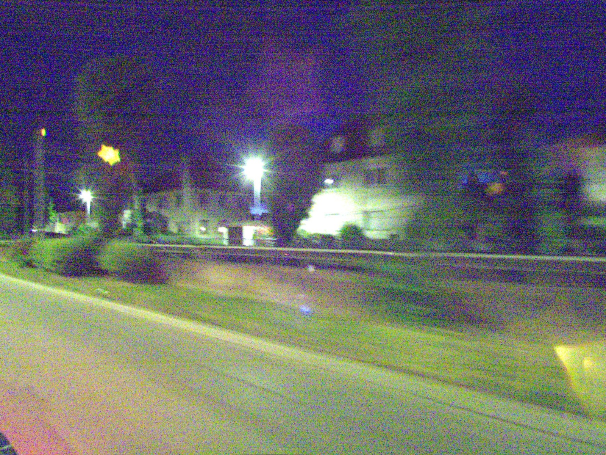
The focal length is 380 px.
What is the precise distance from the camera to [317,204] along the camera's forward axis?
1806cm

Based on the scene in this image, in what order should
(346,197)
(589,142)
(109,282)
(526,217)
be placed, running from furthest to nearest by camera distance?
(526,217)
(346,197)
(589,142)
(109,282)

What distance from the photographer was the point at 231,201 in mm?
42301

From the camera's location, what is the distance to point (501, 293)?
4.82 m

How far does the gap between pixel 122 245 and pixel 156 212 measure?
35454 mm

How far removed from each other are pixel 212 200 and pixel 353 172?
61.1 feet

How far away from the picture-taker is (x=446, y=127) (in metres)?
5.46

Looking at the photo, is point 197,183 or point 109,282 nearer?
point 109,282

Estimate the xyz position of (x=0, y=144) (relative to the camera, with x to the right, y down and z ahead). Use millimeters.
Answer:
(-17164, -4592, 20196)

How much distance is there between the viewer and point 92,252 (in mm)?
10939

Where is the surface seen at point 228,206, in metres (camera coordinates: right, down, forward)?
(-8.34, -2.32, 42.00)

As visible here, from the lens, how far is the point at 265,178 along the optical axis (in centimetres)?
1784

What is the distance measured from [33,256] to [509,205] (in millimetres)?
63677

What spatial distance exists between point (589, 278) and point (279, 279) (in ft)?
30.9

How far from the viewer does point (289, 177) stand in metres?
17.4

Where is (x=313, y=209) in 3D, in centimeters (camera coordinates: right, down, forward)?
(45, -81, 1797)

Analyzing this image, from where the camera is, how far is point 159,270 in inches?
371

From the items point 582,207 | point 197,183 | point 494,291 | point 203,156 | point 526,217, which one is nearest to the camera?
point 494,291

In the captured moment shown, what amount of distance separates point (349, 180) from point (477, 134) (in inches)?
873

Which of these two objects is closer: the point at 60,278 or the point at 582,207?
the point at 60,278

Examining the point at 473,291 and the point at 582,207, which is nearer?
the point at 473,291

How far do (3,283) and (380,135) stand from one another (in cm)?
1201

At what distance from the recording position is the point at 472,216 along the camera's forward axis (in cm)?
559
